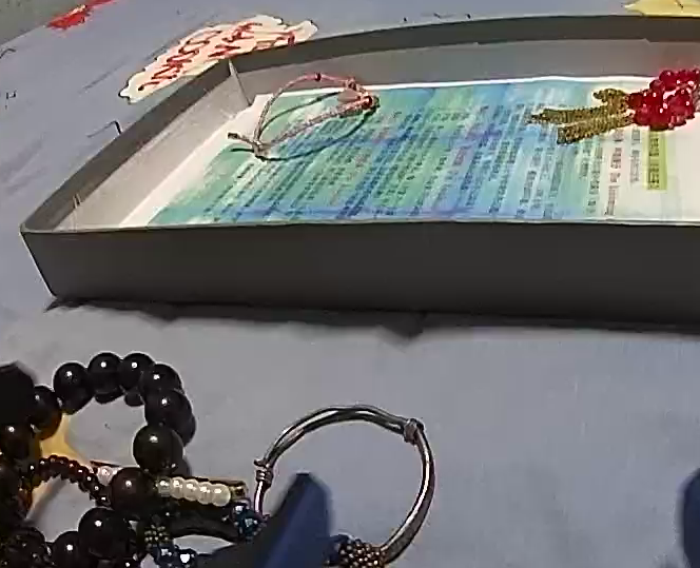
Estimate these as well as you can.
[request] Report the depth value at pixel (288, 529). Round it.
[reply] The camera depth at pixel (288, 529) is 4 inches.
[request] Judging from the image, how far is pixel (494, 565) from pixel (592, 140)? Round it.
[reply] Pixel (494, 565) and pixel (592, 140) are 8 inches apart.
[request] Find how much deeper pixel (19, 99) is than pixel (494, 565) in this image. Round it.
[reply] The additional distance from the camera to pixel (19, 99), beyond pixel (494, 565), is 17 inches.
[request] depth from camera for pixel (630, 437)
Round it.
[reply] The camera's distance to pixel (630, 437) comes out to 6 inches.
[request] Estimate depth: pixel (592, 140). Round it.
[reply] Pixel (592, 140) sits 10 inches from the camera.
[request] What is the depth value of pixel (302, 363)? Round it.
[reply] Pixel (302, 363) has a depth from the camera of 8 inches.
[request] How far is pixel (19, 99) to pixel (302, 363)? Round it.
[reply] Going straight from pixel (19, 99) to pixel (302, 363) covers 20 inches.
